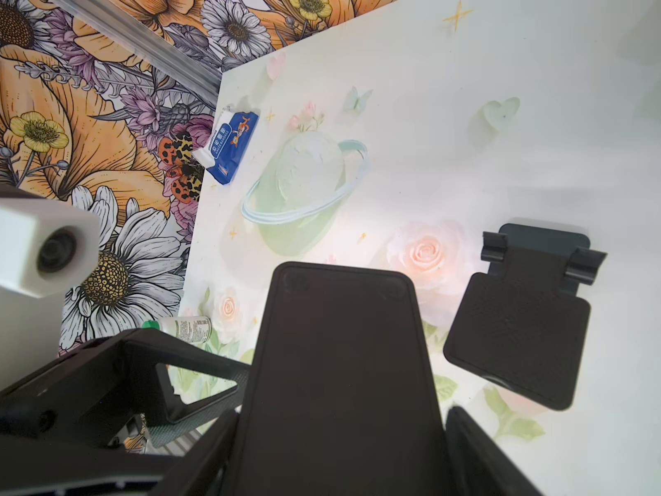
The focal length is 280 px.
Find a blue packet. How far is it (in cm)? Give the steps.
Location: (221, 153)
Edge pixels: (209, 172), (239, 112)
Span in pixels = √((239 - 209)² + (172 - 112)²) = 67 px
True span ≈ 12.2 cm
Distance = focal length × true span / span in pixels = 280 × 12.2 / 67 = 51.0 cm
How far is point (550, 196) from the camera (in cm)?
26.2
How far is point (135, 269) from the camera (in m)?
0.587
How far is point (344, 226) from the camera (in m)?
0.392
